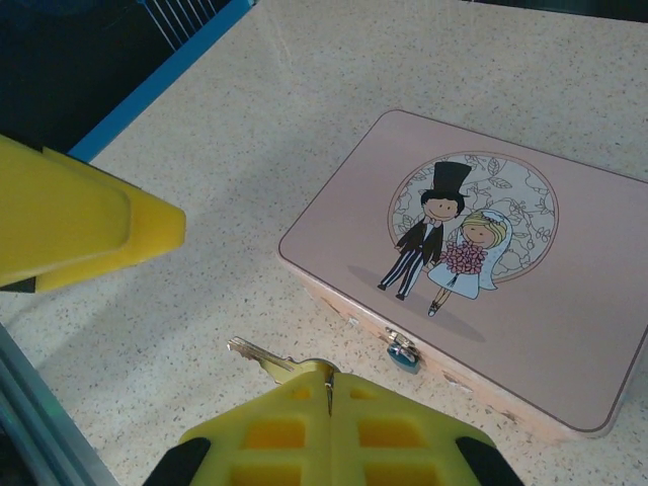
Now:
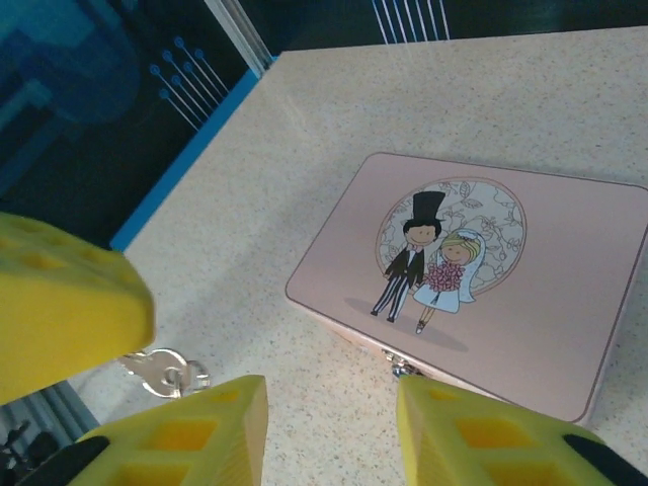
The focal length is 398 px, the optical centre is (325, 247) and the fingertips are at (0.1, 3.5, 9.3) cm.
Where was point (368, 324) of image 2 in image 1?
[373, 298]
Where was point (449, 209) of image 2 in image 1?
[474, 185]
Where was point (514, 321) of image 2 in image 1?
[538, 316]
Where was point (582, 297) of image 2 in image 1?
[613, 301]
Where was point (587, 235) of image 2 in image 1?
[623, 236]
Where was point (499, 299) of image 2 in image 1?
[523, 290]
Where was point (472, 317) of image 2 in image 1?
[491, 306]
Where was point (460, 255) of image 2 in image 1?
[483, 237]
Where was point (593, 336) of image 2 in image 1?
[621, 344]
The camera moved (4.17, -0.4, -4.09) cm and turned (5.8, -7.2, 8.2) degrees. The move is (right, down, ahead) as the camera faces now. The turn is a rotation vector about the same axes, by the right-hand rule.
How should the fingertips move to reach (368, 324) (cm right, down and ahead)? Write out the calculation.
Same point in image 1: (373, 298)
Lens distortion: small
Corrected for the turn = (373, 298) rotated by (-5.8, 7.2, -8.2) degrees = (436, 330)
Disparity in x = 436 − 368 = 68 px
Pixels from centre = 436 − 325 = 111 px
Depth = (focal length × move right − pixels from centre × move ahead) ÷ disparity = (398 × 4.17 − 111 × (-4.09)) ÷ 68 = (1659.66 − (-453.99)) ÷ 68 = 2113.65 ÷ 68 = 31.1 cm
Right of the camera = (x − centre x) × depth ÷ focal length = (368 − 325) × 31.1 ÷ 398 = 3.4 cm
Down from the camera = (y − centre y) × depth ÷ focal length = (324 − 247) × 31.1 ÷ 398 = 6.0 cm
From the fingertips = (right, down, depth) − fingertips = (3.4, 6.0, 31.1) − (0.1, 3.5, 9.3) = (3.3, 2.5, 21.8) cm
Would closing now pinch that exact spot? no
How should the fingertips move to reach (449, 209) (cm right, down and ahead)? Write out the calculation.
Same point in image 1: (474, 185)
Lens distortion: small
Corrected for the turn = (474, 185) rotated by (-5.8, 7.2, -8.2) degrees = (523, 198)
Disparity in x = 523 − 449 = 74 px
Pixels from centre = 523 − 325 = 198 px
Depth = (focal length × move right − pixels from centre × move ahead) ÷ disparity = (398 × 4.17 − 198 × (-4.09)) ÷ 74 = (1659.66 − (-809.82)) ÷ 74 = 2469.48 ÷ 74 = 33.4 cm
Right of the camera = (x − centre x) × depth ÷ focal length = (449 − 325) × 33.4 ÷ 398 = 10.4 cm
Down from the camera = (y − centre y) × depth ÷ focal length = (209 − 247) × 33.4 ÷ 398 = -3.2 cm
From the fingertips = (right, down, depth) − fingertips = (10.4, -3.2, 33.4) − (0.1, 3.5, 9.3) = (10.3, -6.7, 24.1) cm
Would closing now pinch that exact spot? no
